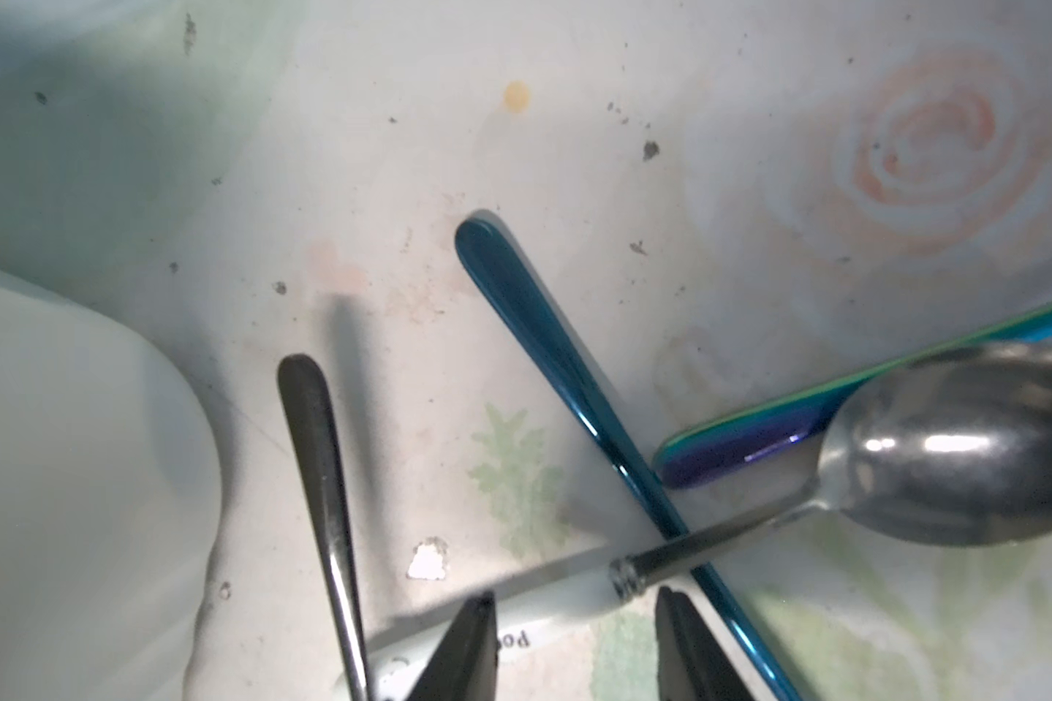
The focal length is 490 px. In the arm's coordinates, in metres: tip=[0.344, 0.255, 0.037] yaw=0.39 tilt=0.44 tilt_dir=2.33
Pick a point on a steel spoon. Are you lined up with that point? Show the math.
Steel spoon: pixel (993, 441)
Where the gripper would land: (580, 552)
Error right in the image ~ 0.076 m
Error up in the image ~ 0.033 m
Image right, in the arm's axes = (cos(yaw), sin(yaw)) = (cos(0.39), sin(0.39)) = (0.925, 0.380)
Image up, in the arm's axes = (-sin(yaw), cos(yaw)) = (-0.380, 0.925)
Move = error right * image right + error up * image up = 0.076 * (0.925, 0.380) + 0.033 * (-0.380, 0.925) = (0.058, 0.059) m
Target = tip + move = (0.344, 0.255) + (0.058, 0.059) = (0.402, 0.314) m
Distance to move = sqrt(0.058**2 + 0.059**2) = 0.083 m
Lined up (within 0.02 m)? 0.083 >= 0.02, so no
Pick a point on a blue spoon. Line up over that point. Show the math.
Blue spoon: pixel (496, 267)
Where the gripper would land: (580, 552)
Error right in the image ~ -0.020 m
Error up in the image ~ 0.064 m
Image right, in the arm's axes = (cos(yaw), sin(yaw)) = (cos(0.39), sin(0.39)) = (0.925, 0.380)
Image up, in the arm's axes = (-sin(yaw), cos(yaw)) = (-0.380, 0.925)
Move = error right * image right + error up * image up = -0.020 * (0.925, 0.380) + 0.064 * (-0.380, 0.925) = (-0.043, 0.052) m
Target = tip + move = (0.344, 0.255) + (-0.043, 0.052) = (0.301, 0.307) m
Distance to move = sqrt((-0.043)**2 + 0.052**2) = 0.067 m
Lined up before moving (within 0.02 m)? 0.067 >= 0.02, so no
